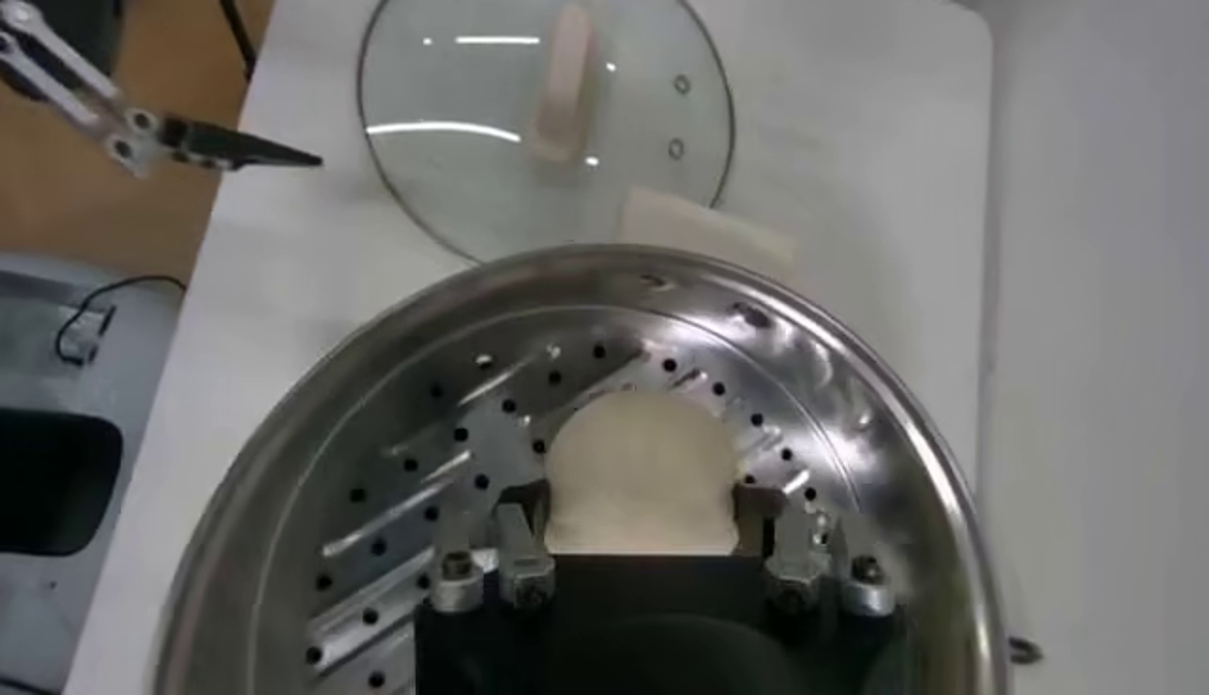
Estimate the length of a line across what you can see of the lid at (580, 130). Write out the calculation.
Physical size ≈ 27.1 cm
Endpoints: (367, 130), (732, 130)
Size in the image = 732 − 367 = 365 px
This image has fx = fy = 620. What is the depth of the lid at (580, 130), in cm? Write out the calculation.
Depth = focal length × physical size / size in the image = 620 × 27.1 / 365 = 46.0 cm
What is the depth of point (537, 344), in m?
0.281
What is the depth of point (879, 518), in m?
0.269
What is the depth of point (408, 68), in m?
0.443
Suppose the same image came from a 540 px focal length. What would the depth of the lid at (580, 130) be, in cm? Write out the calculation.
Depth = focal length × physical size / size in the image = 540 × 27.1 / 365 = 40.1 cm
